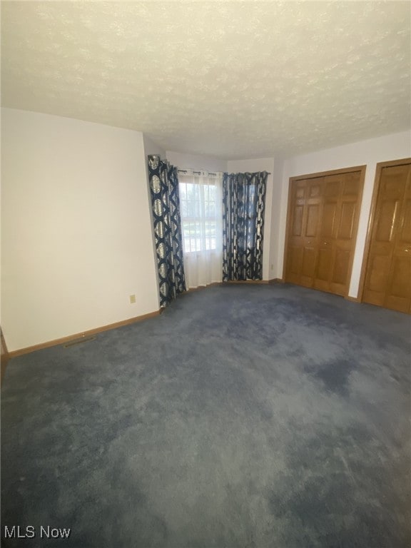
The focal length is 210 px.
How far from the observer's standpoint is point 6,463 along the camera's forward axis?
1.25 metres

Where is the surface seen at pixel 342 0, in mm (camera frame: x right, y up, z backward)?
(651, 1296, -1008)

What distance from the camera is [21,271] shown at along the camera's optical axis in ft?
7.06

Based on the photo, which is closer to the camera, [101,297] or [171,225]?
[101,297]

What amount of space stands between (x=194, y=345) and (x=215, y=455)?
115cm

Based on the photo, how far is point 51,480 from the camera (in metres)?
1.17

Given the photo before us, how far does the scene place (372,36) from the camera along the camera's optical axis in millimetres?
1207

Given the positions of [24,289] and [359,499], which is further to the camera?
[24,289]

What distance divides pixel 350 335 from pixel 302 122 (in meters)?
2.47

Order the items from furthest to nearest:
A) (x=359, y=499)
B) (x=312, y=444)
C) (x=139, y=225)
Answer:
(x=139, y=225)
(x=312, y=444)
(x=359, y=499)

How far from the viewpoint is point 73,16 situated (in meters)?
1.05

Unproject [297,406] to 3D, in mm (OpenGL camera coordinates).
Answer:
(694, -995, -1599)

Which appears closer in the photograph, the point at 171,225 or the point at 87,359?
the point at 87,359

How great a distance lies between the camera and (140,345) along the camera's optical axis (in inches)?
94.5

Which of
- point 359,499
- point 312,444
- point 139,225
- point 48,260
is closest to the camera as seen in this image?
point 359,499

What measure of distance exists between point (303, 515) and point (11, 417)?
196cm

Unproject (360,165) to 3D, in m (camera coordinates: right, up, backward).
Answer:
(2.26, 1.57, -3.09)

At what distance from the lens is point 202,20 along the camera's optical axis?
3.55 feet

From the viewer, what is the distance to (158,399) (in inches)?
66.3

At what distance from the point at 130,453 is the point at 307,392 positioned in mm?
1355

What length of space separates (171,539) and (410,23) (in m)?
2.81

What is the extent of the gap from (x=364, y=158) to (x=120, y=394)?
4.18m

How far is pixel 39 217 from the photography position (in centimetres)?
216
